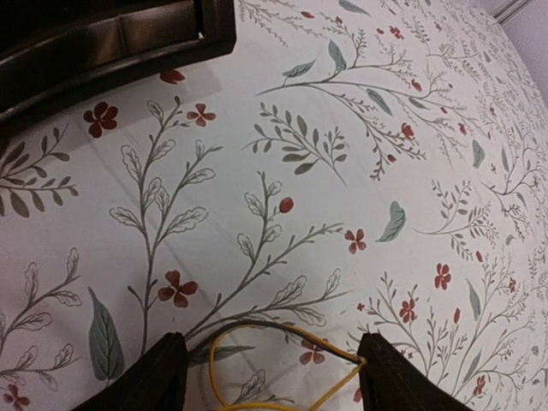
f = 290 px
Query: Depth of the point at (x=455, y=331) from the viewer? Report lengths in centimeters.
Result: 14.3 centimeters
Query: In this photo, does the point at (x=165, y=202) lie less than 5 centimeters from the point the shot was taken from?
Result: No
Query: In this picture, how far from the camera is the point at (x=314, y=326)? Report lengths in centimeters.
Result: 11.6 centimeters
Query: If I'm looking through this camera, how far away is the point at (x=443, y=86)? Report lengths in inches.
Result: 8.3 inches
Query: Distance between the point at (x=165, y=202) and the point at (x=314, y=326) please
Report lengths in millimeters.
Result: 81 millimeters
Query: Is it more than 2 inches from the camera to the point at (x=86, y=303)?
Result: Yes
